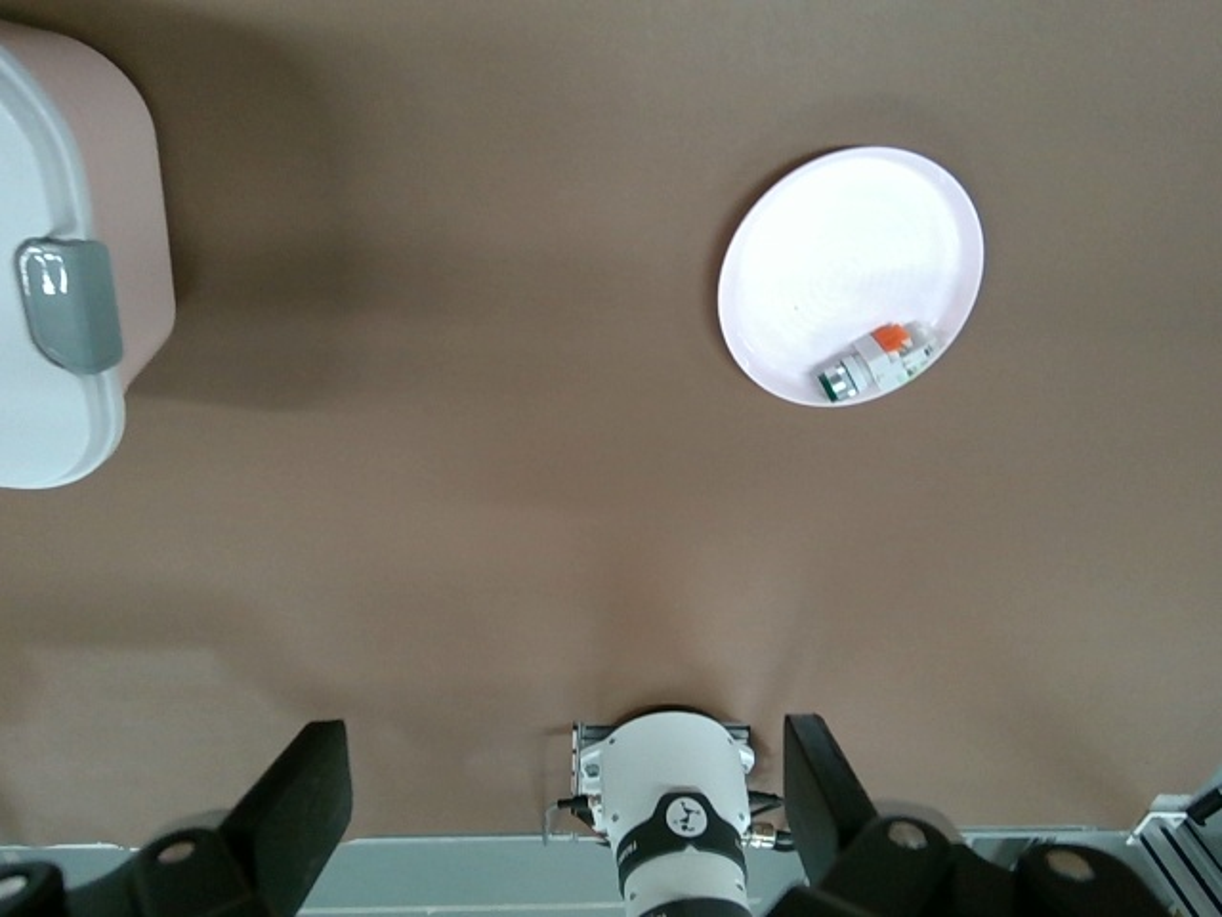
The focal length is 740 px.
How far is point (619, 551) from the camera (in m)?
0.647
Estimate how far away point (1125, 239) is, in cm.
52.3
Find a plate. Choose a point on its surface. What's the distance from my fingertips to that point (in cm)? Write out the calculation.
Where the fingertips would meet: at (567, 730), depth ≈ 16.4 cm
Plate: at (863, 239), depth ≈ 50.9 cm
Ahead = object depth - fingertip depth = 50.9 - 16.4 = 34.5 cm
Right of the fingertips ≈ 18.2 cm
Down from the fingertips ≈ -21.3 cm
Total distance = √(ahead² + right² + down²) = √(34.5² + 18.2² + (-21.3)²) = 44.4 cm
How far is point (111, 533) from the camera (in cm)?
60.9
